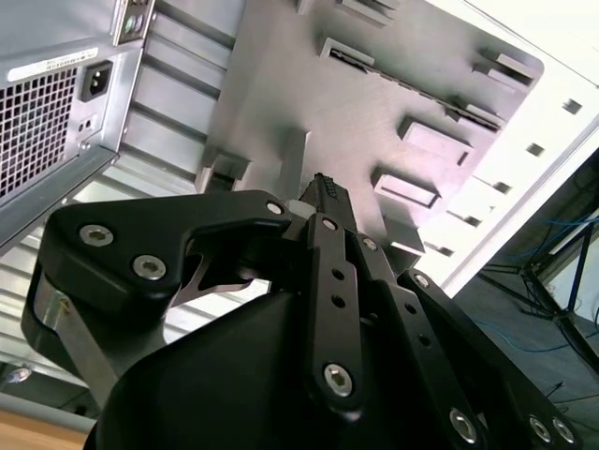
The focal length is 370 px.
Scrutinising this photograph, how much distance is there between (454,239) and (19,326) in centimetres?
50.8

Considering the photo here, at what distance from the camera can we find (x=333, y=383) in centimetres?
6.5

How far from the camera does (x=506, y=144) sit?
0.997 ft

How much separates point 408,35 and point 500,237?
20.7cm

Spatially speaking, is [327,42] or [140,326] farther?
[327,42]

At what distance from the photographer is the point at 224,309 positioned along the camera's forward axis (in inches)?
16.48

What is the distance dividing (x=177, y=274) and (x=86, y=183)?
241mm

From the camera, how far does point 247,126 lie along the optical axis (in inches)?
11.75

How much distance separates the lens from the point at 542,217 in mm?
1230

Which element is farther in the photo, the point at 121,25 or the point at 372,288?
the point at 121,25

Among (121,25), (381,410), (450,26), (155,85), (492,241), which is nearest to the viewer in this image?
(381,410)

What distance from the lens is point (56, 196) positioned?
0.796 feet

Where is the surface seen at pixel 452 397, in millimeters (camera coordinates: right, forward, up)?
(30, 72, -34)

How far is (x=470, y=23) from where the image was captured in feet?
0.833

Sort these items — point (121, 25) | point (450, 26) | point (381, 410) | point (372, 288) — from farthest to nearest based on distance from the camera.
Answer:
1. point (450, 26)
2. point (121, 25)
3. point (372, 288)
4. point (381, 410)

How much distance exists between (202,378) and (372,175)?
273 millimetres

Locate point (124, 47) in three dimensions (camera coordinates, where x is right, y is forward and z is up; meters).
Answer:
(-0.113, 0.240, 0.114)

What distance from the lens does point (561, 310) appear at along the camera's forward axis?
43.48 inches

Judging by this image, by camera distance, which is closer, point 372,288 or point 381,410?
point 381,410

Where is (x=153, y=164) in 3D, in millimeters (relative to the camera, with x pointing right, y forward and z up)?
(-128, 326, 51)

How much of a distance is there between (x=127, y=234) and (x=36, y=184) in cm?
20.5

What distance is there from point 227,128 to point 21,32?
0.539 feet

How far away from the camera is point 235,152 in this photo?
31.1 centimetres
